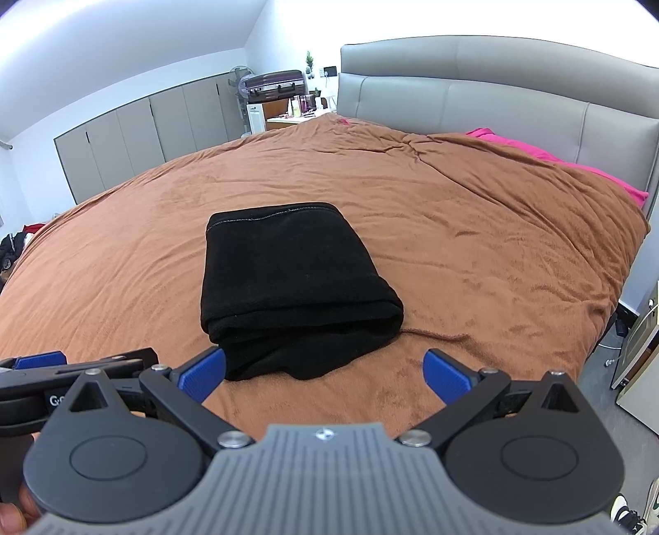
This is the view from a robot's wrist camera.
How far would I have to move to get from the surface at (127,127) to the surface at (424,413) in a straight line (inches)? 166.0 in
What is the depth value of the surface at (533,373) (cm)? 36.5 cm
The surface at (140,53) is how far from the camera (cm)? 222.1 cm
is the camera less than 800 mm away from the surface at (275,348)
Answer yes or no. yes
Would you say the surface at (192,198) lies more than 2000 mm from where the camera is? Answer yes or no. no
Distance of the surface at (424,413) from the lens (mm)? 353 mm
